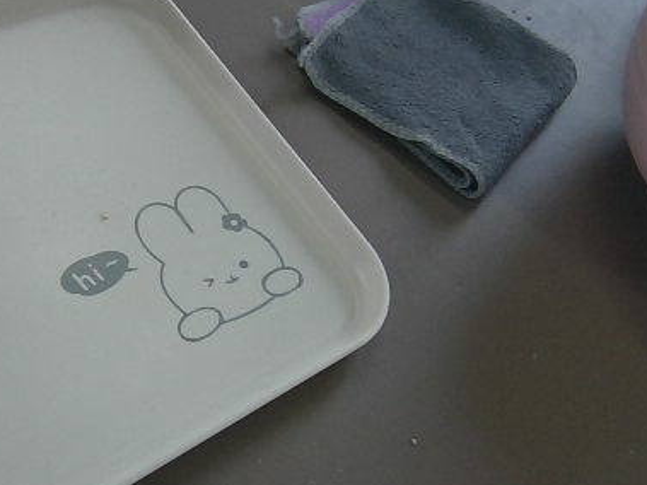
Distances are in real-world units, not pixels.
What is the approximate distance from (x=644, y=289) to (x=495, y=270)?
78mm

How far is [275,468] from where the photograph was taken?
0.28 m

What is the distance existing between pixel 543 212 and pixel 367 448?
16.3 cm

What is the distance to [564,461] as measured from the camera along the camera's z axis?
12.73 inches

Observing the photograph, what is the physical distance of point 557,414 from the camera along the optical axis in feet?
1.10

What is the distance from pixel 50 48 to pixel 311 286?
161 mm

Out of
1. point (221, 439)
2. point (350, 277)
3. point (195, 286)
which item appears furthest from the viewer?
point (350, 277)

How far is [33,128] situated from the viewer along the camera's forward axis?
1.075 feet

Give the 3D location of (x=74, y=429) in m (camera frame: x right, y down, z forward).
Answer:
(-0.085, 0.064, 0.264)

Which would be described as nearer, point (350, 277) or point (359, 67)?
point (350, 277)

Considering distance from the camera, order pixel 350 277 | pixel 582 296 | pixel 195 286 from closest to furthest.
pixel 195 286 < pixel 350 277 < pixel 582 296

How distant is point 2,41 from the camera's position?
0.35 metres

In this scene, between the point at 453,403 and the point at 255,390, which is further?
the point at 453,403

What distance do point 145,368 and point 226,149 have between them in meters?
0.11

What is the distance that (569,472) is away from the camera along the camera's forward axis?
1.055 ft

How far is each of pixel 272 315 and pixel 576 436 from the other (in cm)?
13.4

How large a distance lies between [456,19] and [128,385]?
0.28 metres

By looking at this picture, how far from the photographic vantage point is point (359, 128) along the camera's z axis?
391mm

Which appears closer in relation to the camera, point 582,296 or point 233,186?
point 233,186

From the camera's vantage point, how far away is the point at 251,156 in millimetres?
356

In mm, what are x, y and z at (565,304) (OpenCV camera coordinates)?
(109, 28, 370)

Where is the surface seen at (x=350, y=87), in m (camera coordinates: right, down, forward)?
(0.013, -0.075, 0.393)

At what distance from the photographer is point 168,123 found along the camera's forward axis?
0.35 meters
